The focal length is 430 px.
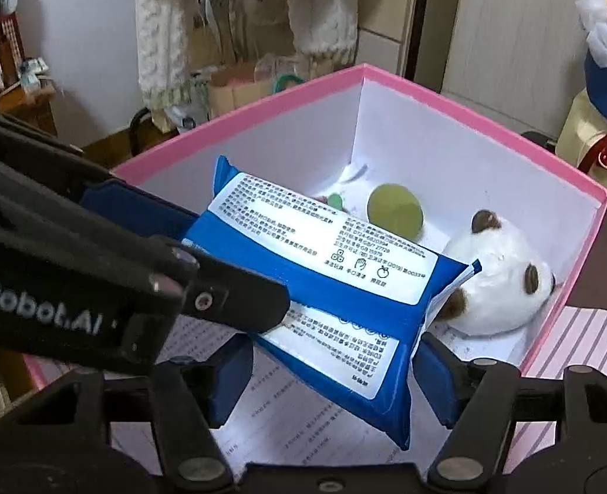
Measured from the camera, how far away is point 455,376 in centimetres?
10.0

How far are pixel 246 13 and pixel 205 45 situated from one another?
0.549ft

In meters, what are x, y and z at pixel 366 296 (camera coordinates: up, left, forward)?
(-0.016, -0.021, 0.143)

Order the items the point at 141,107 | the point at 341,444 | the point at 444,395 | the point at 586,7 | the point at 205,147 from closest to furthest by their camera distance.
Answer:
the point at 444,395, the point at 341,444, the point at 205,147, the point at 586,7, the point at 141,107

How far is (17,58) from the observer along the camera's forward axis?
90.6 centimetres

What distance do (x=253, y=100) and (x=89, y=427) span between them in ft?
3.28

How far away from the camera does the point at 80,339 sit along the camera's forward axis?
0.07 m

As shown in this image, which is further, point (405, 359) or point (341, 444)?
point (341, 444)

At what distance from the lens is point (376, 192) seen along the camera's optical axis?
1.088ft

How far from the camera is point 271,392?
0.24m

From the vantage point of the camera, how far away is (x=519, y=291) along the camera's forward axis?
22.6cm

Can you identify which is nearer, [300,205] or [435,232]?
[300,205]

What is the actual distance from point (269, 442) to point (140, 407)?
6.04 inches

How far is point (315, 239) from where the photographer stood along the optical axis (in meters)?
0.16

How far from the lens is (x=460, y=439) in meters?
0.06

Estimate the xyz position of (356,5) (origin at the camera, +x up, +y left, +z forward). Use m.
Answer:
(0.634, -0.131, 1.022)

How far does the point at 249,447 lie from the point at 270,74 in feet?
3.22

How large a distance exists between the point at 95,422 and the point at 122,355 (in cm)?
1.4

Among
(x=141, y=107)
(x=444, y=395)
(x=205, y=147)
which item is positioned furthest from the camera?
(x=141, y=107)

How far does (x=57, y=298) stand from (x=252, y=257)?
9.8 cm

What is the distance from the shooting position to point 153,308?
7.9 cm

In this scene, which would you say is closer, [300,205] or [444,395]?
[444,395]

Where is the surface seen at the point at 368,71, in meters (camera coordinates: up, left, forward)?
(0.133, -0.049, 0.312)
